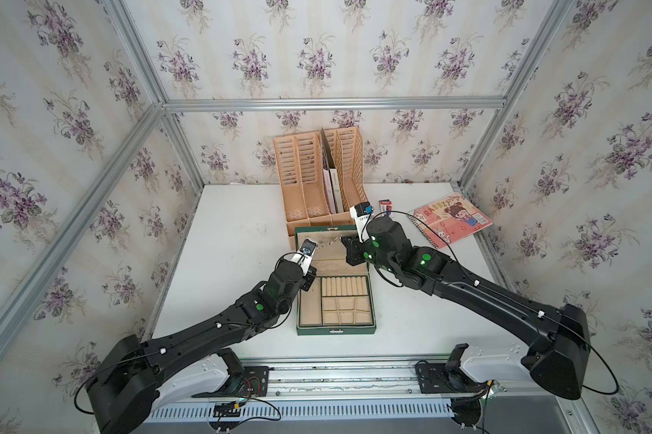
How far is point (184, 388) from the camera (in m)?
0.524
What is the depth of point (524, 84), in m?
0.908
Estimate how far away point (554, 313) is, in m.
0.428
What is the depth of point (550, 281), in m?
0.842
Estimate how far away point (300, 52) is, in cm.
87.4
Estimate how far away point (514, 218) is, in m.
0.985
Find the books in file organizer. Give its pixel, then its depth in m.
(333, 175), 0.868 m
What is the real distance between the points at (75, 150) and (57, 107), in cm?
9.7
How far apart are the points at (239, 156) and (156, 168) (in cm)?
31.8
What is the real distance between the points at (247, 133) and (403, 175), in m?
0.697
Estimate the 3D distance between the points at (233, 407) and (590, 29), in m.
1.333
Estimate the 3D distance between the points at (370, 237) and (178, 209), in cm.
86.7
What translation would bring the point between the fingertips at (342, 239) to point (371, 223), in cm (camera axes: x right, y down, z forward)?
5.0, -5.2, -17.4
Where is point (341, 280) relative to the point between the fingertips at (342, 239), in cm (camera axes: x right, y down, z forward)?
0.6, 14.6, 12.7
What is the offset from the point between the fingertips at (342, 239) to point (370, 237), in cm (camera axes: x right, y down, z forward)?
4.5, -2.4, -19.1
